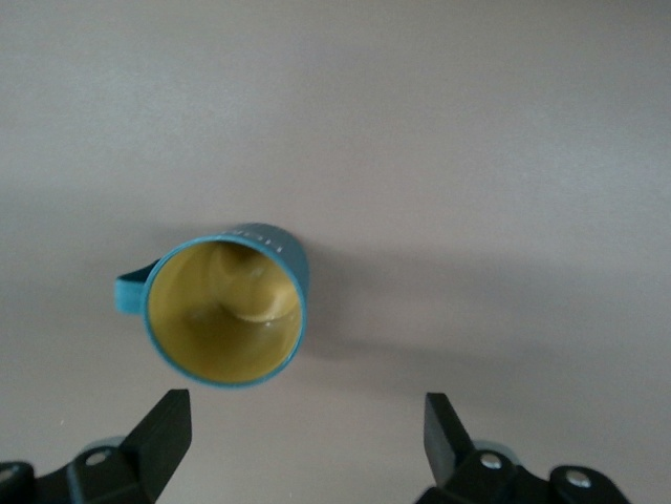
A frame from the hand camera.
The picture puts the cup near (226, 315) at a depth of 30 cm.
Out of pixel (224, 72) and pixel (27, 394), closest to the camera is pixel (224, 72).
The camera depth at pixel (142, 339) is 31 cm.
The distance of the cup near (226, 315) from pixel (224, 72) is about 17 cm.
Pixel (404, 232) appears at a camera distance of 30 cm.
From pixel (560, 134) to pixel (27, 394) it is 45 cm.
